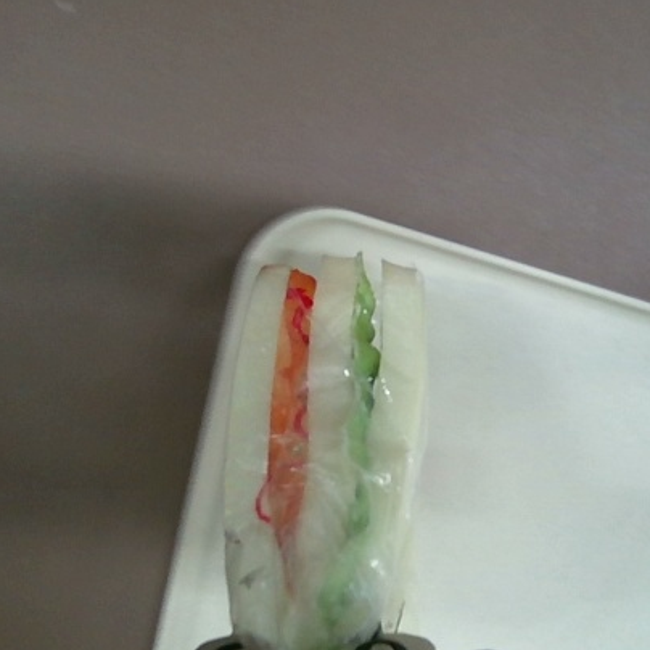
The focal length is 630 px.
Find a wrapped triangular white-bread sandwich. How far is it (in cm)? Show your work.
Location: (325, 451)
Opposite edges: (222, 487), (411, 505)
Size in the image = √((411 − 222)² + (505 − 487)²) = 190 px
True size ≈ 4.4 cm
Depth = focal length × true size ÷ size in the image = 630 × 4.4 ÷ 190 = 14.6 cm
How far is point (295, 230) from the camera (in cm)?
23.6
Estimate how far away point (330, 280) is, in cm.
17.7
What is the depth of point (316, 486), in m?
0.14
